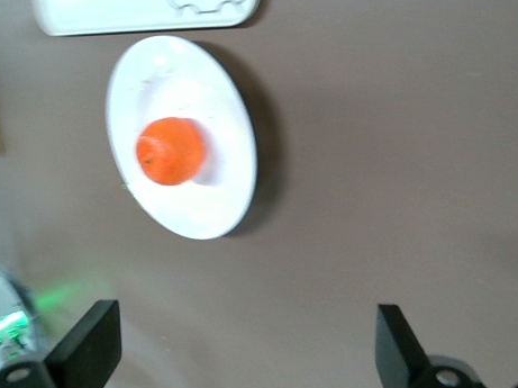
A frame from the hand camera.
Pushing the plate located at (166, 77) from its right side in the image, would it travel toward the middle or the edge of the photo? The edge.
In a selfie-style mirrored version of this photo, is the plate located at (166, 77) on the left side? No.
Between the orange located at (169, 146) and the image centre, which has the larger pixel x-coordinate, the centre or the object? The centre.
